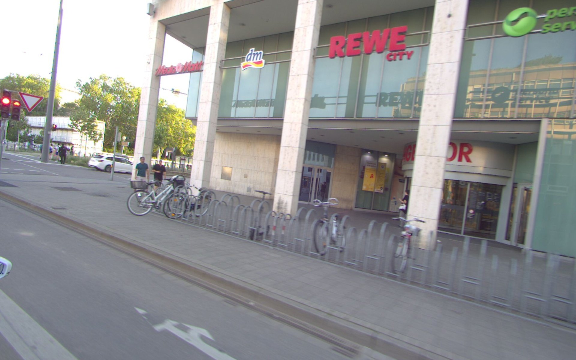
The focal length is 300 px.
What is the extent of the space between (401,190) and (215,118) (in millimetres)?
13842

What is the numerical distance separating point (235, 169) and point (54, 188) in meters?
10.5

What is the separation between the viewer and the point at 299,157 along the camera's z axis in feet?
37.9

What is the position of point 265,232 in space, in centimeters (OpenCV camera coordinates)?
(-65, 114, 794)

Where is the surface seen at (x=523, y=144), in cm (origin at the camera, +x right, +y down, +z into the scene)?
(980, -174, 1237)

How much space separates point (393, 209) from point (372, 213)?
8.11 feet

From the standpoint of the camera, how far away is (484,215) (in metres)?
16.1

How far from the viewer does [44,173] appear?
18014 mm

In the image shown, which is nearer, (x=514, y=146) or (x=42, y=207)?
(x=42, y=207)

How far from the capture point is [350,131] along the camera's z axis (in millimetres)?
14768

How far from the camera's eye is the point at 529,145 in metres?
12.1

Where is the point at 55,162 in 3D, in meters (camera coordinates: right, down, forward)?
(-22.20, -2.31, 28.08)

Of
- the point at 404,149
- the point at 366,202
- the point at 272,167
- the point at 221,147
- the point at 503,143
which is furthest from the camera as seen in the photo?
the point at 366,202

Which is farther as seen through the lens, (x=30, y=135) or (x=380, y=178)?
(x=30, y=135)

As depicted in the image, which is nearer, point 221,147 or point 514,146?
point 514,146

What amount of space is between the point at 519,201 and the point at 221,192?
56.0 feet

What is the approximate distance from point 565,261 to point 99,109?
8701 centimetres

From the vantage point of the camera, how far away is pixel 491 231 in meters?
16.1

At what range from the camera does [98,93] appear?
239ft

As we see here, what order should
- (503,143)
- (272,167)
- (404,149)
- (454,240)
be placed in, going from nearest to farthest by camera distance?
(454,240)
(503,143)
(404,149)
(272,167)

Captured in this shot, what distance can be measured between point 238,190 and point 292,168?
10.1 meters

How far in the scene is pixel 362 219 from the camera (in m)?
15.1

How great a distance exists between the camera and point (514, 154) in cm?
1265
